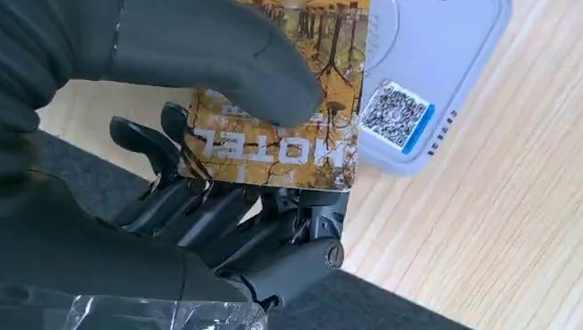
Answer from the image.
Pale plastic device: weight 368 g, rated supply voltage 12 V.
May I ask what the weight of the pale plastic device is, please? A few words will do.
368 g.
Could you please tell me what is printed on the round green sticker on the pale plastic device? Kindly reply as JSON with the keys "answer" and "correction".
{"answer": "a QR-style code", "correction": "The sticker is not round and green; it is rectangular and white with a blue edge."}
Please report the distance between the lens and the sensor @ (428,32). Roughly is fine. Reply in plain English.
The depth of the sensor @ (428,32) is 0.16 metres.
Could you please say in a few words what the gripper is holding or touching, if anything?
A card with autumn-coloured trees.
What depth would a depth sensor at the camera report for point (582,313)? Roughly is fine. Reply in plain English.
Point (582,313) appears at a camera distance of 0.21 metres.
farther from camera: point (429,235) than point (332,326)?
nope
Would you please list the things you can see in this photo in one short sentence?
I can see black robotic hands, a printed card, a pale plastic device with a sticker, some clear plastic, and a light wood-grain surface with a dark area beside it.
